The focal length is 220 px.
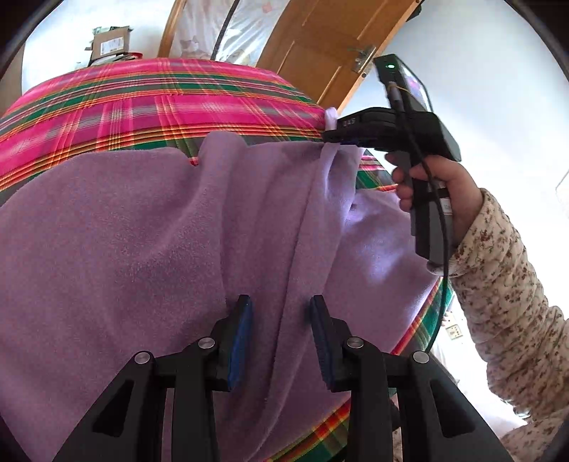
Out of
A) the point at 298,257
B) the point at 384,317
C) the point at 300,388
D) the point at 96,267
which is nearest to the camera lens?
the point at 96,267

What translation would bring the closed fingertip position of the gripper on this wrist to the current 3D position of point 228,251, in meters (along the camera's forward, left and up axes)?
(0.002, 0.034, 0.030)

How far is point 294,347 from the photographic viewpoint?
0.371 feet

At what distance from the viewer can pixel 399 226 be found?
23.9cm

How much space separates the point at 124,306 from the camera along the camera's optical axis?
3.46 inches

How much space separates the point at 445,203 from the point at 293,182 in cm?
14.1

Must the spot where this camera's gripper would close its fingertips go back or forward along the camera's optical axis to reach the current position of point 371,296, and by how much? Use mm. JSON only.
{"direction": "forward", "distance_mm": 38}

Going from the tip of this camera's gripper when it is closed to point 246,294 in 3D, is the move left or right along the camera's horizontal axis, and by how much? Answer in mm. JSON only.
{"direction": "left", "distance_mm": 21}

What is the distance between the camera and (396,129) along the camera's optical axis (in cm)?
15.3

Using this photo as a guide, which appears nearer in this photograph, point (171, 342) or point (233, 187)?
point (171, 342)

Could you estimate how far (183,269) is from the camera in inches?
4.31

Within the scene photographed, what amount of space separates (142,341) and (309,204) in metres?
0.148

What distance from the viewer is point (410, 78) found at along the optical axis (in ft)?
0.479

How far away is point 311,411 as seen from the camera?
0.101 meters

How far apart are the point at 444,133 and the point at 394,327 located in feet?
0.551

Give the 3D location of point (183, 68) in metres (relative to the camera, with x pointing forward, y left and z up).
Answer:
(0.319, 0.214, 0.375)

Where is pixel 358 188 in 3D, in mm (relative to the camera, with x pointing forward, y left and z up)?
(273, -99, 73)

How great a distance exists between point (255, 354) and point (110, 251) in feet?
0.325

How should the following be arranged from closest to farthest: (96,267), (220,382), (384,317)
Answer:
(220,382) → (96,267) → (384,317)

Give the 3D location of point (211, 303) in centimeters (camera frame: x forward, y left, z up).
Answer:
(11.1, 3.9, -3.2)

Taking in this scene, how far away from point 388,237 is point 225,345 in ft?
0.659

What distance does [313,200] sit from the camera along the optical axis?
0.172 metres

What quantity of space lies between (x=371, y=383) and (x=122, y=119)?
30.5 centimetres

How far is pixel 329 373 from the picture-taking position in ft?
0.219

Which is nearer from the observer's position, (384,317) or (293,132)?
(384,317)

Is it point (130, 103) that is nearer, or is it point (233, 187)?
point (233, 187)

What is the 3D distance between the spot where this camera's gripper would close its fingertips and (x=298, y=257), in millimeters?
30
